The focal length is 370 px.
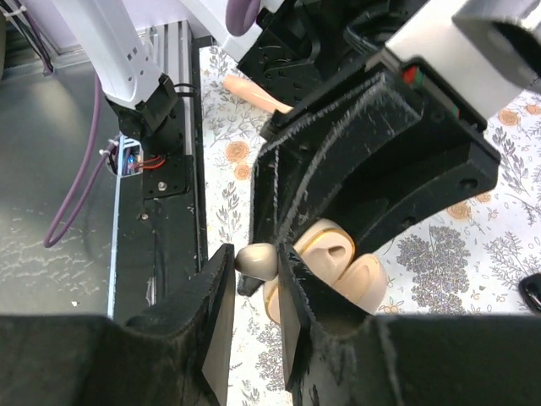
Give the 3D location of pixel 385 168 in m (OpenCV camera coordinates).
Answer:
(0.058, -0.017, 0.185)

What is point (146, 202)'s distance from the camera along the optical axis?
563mm

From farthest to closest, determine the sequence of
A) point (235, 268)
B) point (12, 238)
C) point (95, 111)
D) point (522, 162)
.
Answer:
1. point (95, 111)
2. point (12, 238)
3. point (522, 162)
4. point (235, 268)

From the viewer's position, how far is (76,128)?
657mm

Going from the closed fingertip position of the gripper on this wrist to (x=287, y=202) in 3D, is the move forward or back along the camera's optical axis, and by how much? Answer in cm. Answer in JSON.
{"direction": "forward", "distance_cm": 3.6}

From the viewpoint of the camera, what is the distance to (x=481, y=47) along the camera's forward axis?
13.6 centimetres

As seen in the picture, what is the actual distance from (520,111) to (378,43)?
0.486m

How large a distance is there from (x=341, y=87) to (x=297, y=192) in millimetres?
53

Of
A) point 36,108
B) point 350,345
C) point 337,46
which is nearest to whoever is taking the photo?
point 350,345

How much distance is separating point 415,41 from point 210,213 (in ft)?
1.416

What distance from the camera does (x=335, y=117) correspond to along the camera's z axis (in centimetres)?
16.2

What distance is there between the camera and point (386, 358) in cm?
3.2

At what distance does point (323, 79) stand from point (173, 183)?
378 millimetres

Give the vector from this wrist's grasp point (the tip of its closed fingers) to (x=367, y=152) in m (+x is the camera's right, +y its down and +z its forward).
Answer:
(0.047, -0.041, 0.008)

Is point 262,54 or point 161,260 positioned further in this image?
point 161,260

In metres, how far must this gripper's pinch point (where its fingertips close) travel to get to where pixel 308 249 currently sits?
0.028

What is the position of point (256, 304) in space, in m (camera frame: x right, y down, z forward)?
(-0.018, 0.132, 0.476)

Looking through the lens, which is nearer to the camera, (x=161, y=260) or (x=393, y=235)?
(x=393, y=235)

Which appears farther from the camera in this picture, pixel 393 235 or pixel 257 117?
pixel 257 117

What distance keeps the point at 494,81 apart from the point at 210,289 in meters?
0.142

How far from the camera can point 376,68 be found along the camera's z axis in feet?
0.493

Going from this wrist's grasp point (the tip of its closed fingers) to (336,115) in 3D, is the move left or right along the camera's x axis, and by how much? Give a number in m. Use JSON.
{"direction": "right", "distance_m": 0.034}

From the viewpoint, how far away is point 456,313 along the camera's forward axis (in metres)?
0.442

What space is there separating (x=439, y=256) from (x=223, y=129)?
37.9 cm

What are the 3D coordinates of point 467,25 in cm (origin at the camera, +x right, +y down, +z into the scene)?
(6.8, -6.1, 12.9)

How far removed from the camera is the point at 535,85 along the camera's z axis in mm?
129

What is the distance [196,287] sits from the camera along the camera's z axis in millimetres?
95
